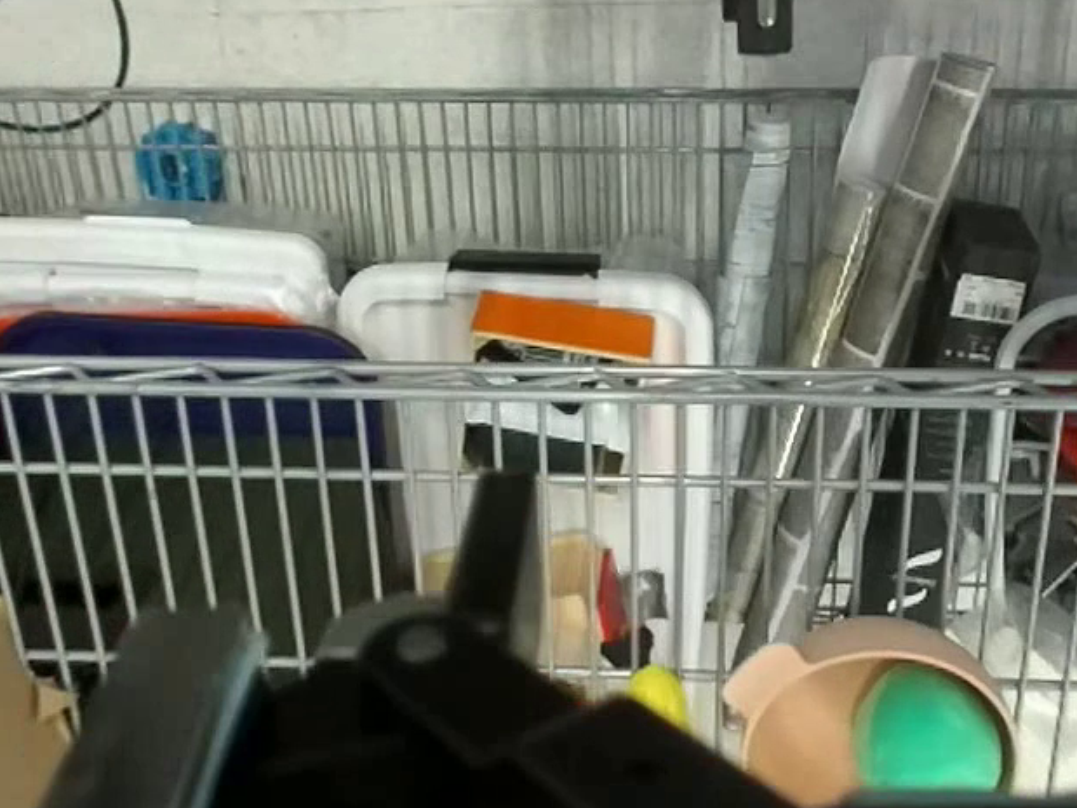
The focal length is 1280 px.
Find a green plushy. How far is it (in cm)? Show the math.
Position in the image: (923, 732)
Edge pixels: (855, 727), (997, 727)
Size in pixels = 997 − 855 = 142 px
Actual size ≈ 6.4 cm
Distance = focal length × actual size ÷ size in pixels = 1280 × 6.4 ÷ 142 = 57.7 cm
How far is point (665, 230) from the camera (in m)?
1.222
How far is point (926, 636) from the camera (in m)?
0.566
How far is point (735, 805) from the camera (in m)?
0.086
